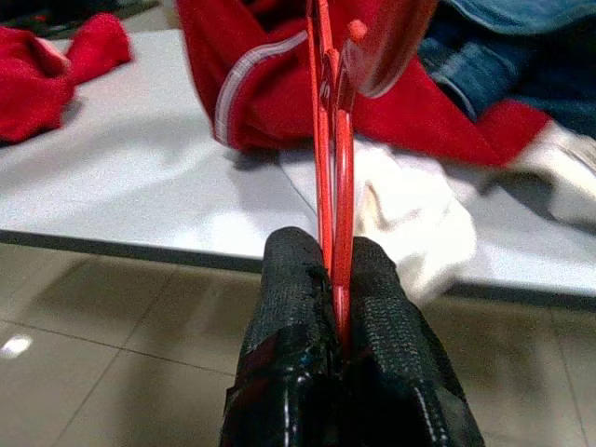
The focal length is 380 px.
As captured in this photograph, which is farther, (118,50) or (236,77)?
(118,50)

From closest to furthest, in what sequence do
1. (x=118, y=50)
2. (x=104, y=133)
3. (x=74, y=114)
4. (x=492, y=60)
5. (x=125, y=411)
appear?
(x=492, y=60) → (x=104, y=133) → (x=74, y=114) → (x=118, y=50) → (x=125, y=411)

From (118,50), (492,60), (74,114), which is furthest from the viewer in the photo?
(118,50)

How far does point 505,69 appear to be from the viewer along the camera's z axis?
0.717 ft

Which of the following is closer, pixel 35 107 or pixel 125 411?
pixel 35 107

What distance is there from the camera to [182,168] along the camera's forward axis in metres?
0.326

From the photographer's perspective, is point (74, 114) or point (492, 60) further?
point (74, 114)

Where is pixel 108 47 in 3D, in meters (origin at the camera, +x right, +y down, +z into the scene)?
(-0.328, -0.302, 0.650)

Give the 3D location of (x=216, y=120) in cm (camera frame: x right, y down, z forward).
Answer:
(-5.8, -7.2, 26.8)

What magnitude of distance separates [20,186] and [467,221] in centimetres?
37.6

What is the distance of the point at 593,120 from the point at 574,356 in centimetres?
83.9

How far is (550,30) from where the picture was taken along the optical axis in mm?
194

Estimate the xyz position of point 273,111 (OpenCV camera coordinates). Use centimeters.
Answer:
(-1.6, -7.3, 24.8)

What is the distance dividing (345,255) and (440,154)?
174mm

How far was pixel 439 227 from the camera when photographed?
17.4 cm

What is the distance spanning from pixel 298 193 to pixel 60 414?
97.7cm

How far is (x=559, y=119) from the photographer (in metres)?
0.212

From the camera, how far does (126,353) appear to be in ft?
3.273

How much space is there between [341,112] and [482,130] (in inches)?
7.10

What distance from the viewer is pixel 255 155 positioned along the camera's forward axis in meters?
0.322

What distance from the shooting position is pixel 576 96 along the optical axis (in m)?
0.207

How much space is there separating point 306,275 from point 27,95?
52.1 cm

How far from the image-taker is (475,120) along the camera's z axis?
0.222 metres
